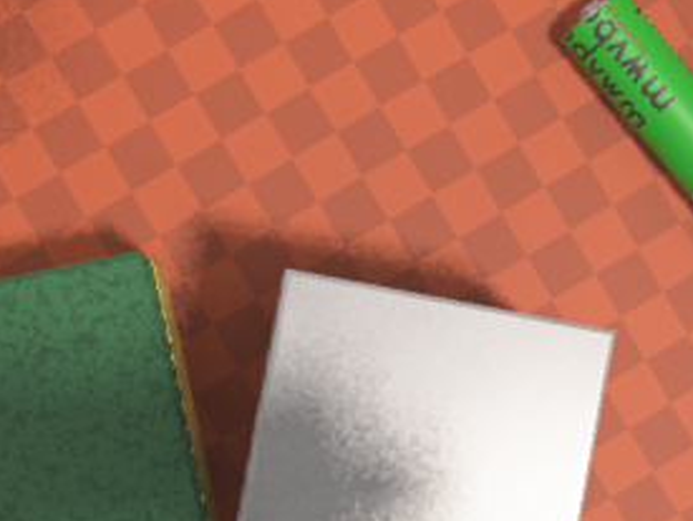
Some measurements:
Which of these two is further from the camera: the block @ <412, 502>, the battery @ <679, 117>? The battery.
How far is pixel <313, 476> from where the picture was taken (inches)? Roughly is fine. About 8 inches.
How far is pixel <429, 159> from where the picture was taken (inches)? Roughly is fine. About 11 inches.
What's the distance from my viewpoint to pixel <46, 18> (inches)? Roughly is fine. About 11 inches.
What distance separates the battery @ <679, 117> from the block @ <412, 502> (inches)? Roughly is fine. About 4 inches.
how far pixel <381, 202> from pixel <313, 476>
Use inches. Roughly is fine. About 3 inches.
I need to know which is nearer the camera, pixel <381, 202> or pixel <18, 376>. Pixel <18, 376>.
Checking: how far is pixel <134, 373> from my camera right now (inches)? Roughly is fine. About 10 inches.
